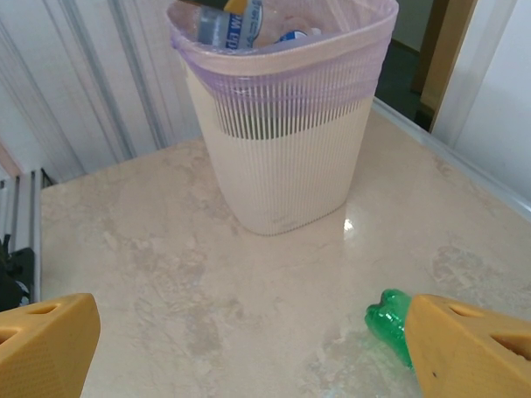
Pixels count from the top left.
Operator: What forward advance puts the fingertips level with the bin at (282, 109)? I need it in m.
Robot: approx. 0.294 metres
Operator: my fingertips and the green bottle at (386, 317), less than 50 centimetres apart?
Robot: yep
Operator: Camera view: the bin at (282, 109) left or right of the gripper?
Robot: right
